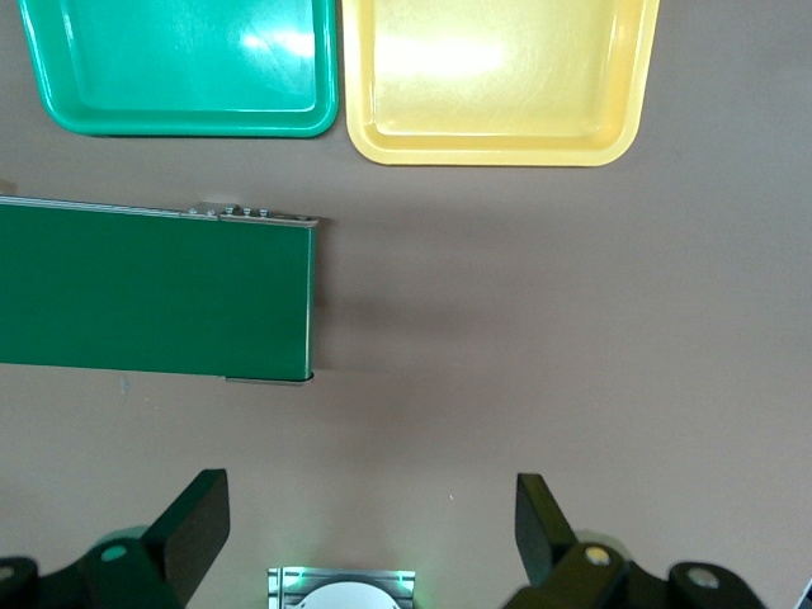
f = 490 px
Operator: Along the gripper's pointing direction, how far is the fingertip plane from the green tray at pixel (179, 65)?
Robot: about 29.9cm
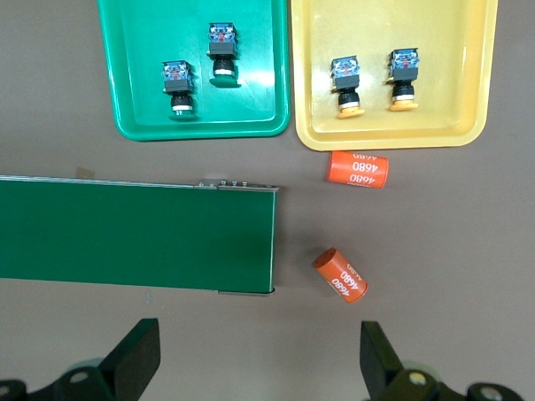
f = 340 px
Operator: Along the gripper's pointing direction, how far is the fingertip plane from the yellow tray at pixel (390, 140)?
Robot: about 33.9cm
